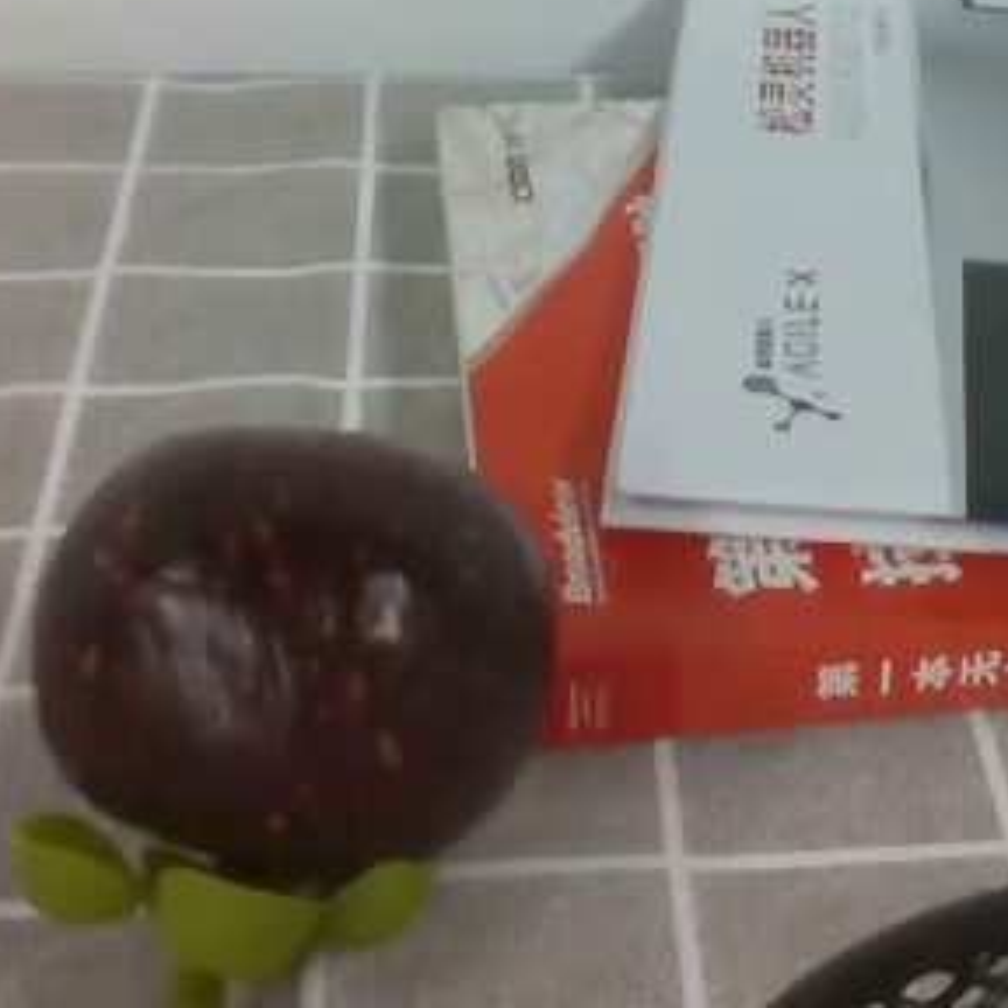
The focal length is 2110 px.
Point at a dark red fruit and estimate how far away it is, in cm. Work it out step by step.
Position in the image: (288, 659)
Edge pixels: (36, 702), (532, 740)
Span in pixels = sqrt((532 - 36)**2 + (740 - 702)**2) = 497 px
Actual span ~ 6.1 cm
Depth = focal length * actual span / span in pixels = 2110 * 6.1 / 497 = 25.9 cm
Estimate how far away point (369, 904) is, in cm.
26.6
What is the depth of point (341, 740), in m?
0.255
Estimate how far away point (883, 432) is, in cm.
35.7
